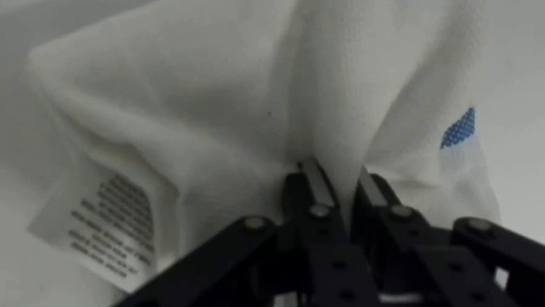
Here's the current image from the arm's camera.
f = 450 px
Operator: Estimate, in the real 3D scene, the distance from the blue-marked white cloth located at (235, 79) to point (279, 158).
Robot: 3.3 centimetres.
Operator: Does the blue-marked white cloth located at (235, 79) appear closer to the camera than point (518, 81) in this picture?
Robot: Yes.
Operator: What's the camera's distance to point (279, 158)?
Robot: 16.4 centimetres.
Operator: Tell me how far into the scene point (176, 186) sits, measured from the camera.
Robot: 15.5 centimetres.
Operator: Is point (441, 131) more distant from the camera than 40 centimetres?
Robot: No.
